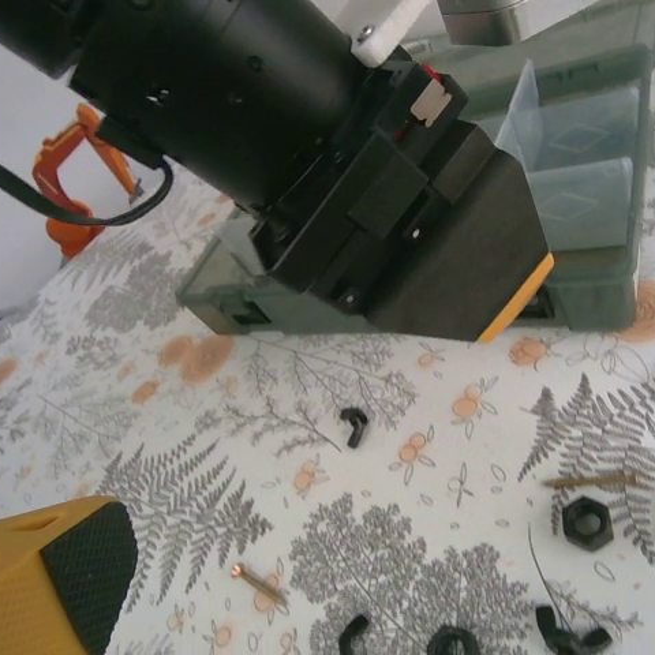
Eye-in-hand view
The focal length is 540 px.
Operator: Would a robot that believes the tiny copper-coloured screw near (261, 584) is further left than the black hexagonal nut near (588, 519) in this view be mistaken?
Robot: no
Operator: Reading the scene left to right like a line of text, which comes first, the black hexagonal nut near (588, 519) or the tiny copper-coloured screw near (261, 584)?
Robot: the tiny copper-coloured screw
